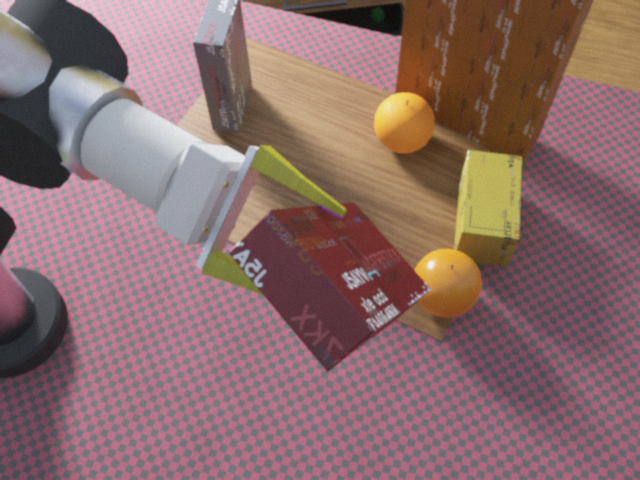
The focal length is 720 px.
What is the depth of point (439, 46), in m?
0.889
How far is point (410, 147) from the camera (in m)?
0.936
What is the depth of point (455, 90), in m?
0.930
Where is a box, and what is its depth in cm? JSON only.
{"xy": [329, 277], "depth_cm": 39.1}
